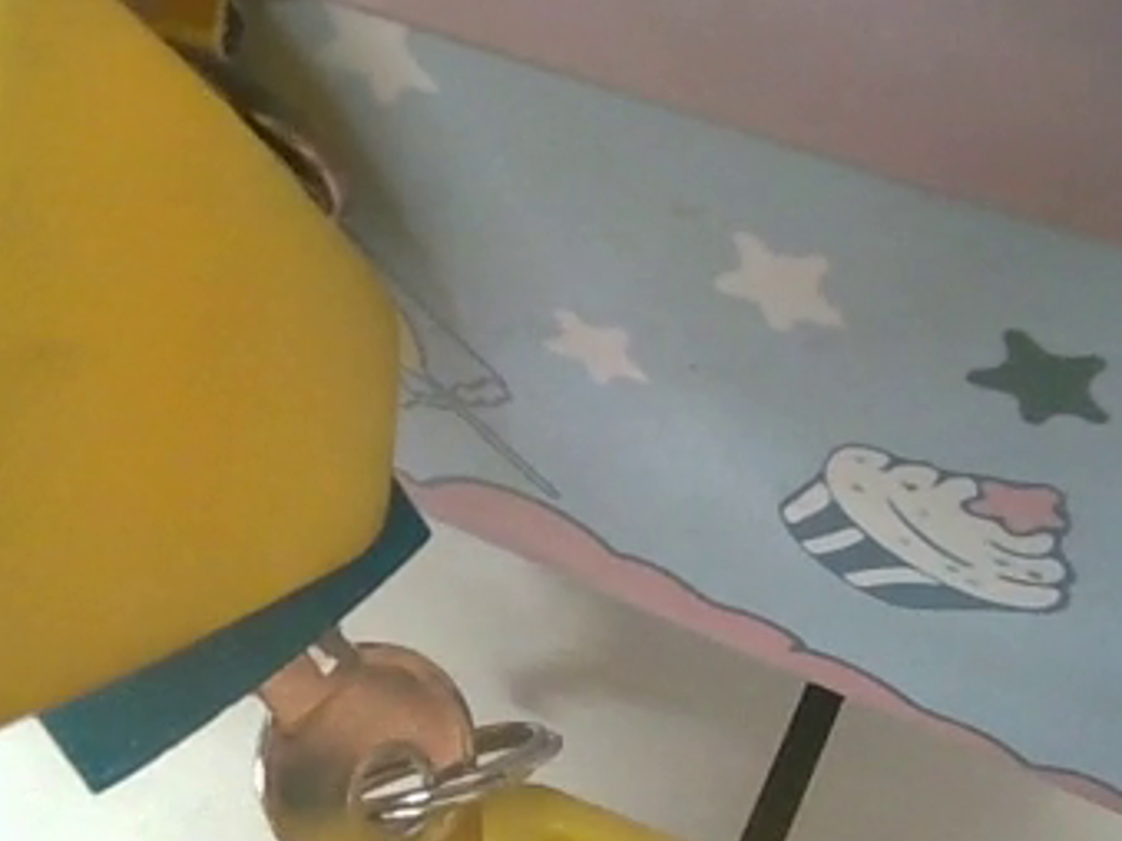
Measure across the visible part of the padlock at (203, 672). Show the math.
Physical size: about 2.4 cm
Edge pixels: (67, 758), (426, 533)
Size in pixels = sqrt((426 - 67)^2 + (758 - 533)^2) = 424 px
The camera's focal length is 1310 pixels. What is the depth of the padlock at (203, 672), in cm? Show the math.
Distance = focal length * physical size / size in pixels = 1310 * 2.4 / 424 = 7.4 cm
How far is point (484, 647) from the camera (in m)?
0.137
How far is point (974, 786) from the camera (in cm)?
12.9
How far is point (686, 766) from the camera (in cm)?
13.1
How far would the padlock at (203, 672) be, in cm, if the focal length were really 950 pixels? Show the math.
Distance = focal length * physical size / size in pixels = 950 * 2.4 / 424 = 5.4 cm
